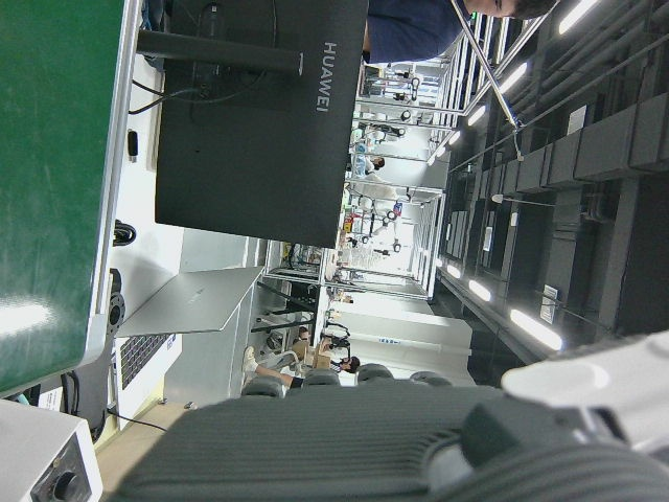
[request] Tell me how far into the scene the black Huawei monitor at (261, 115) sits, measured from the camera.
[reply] 79.3cm.
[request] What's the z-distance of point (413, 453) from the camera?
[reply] 8.5cm.
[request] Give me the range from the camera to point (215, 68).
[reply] 78.1cm.
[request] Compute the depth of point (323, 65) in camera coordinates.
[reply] 76.3cm.
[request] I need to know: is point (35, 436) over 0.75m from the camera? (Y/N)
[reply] N.
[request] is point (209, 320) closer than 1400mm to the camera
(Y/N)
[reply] Y.
